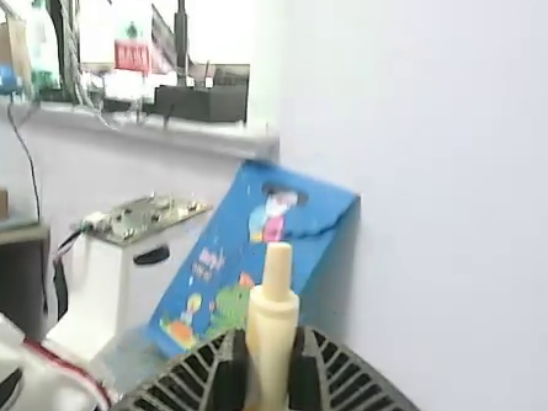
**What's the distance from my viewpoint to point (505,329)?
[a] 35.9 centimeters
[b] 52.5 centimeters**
b

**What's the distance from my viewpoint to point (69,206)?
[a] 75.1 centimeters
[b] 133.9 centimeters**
b

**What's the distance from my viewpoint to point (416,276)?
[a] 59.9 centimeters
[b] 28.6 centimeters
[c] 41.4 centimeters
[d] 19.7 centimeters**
a

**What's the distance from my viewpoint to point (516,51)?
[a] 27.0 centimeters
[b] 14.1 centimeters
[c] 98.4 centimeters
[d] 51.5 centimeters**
d

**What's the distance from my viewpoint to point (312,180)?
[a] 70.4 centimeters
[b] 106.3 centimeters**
a

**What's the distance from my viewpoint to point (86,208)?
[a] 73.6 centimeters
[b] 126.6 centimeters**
b

